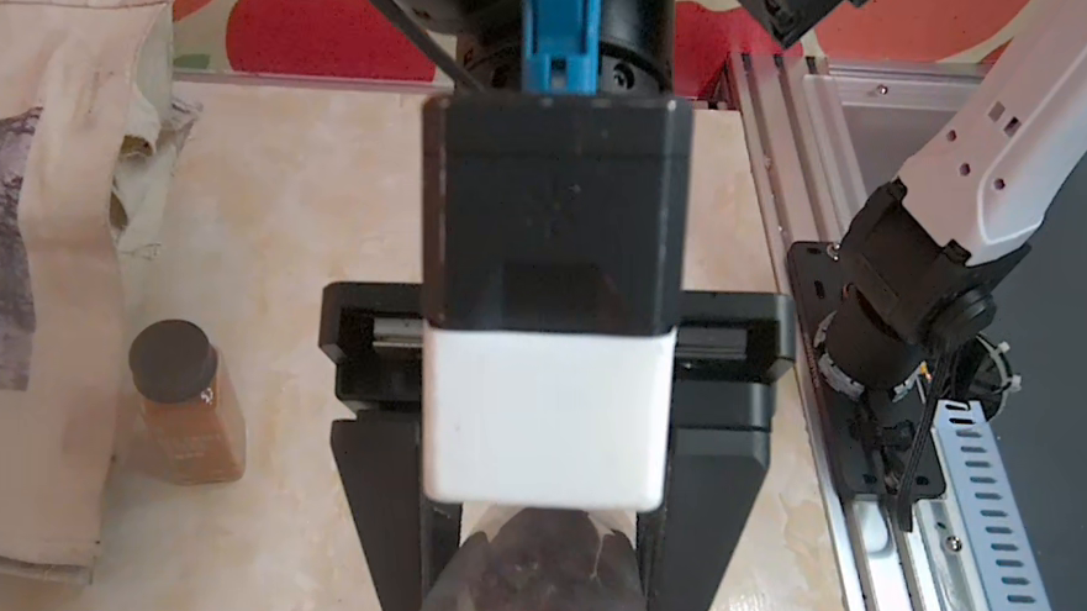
1. Checking: how far is the amber jar at <172, 357> from my camera right now?
a. 43.7 cm
b. 20.0 cm
c. 95.6 cm
a
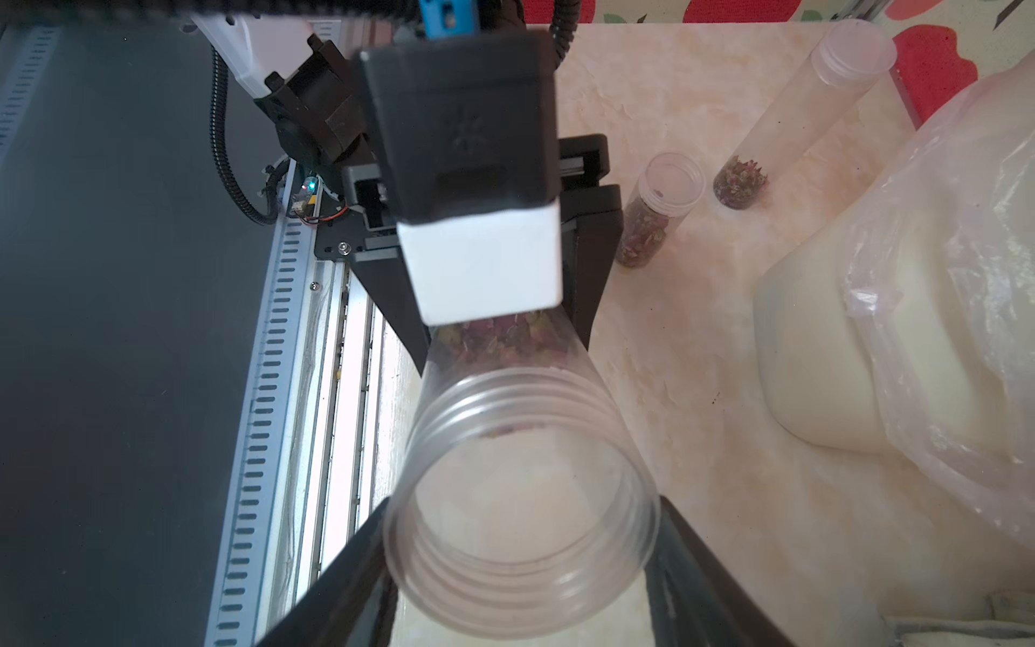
2. Checking: how far is the tall jar at <849, 59> from my camera right now?
a. 13.5 cm
b. 28.6 cm
c. 19.6 cm
b
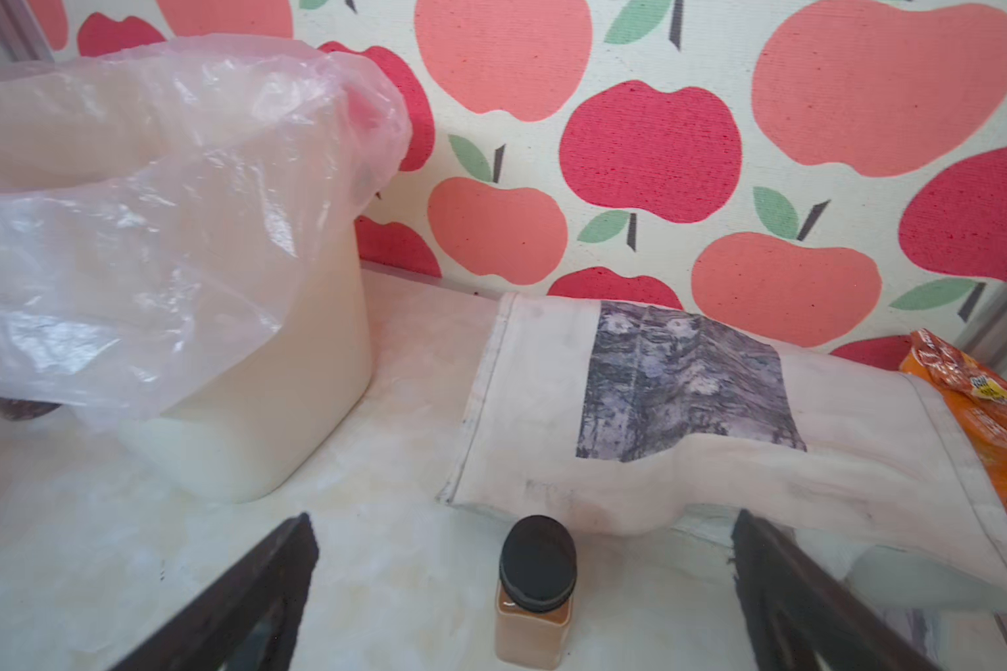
3. Checking: how far is the lid at <537, 556> from my camera right now?
a. 24.3 cm
b. 16.1 cm
a
